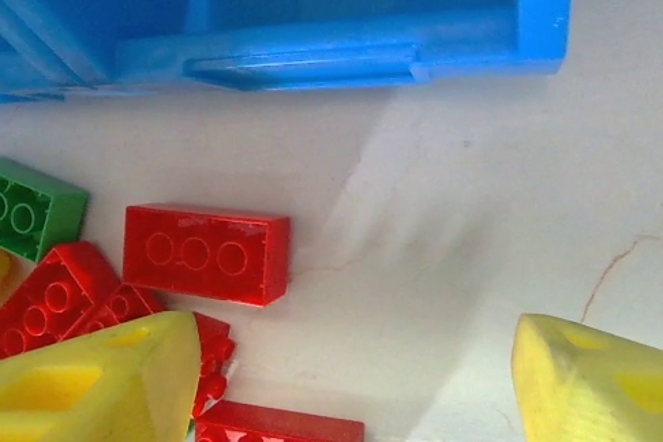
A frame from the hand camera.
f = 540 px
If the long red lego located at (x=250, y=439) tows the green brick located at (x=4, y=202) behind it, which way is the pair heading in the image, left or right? right
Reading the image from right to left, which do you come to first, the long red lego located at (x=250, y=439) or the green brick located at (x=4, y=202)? the long red lego
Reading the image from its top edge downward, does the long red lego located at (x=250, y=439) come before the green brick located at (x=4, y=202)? no
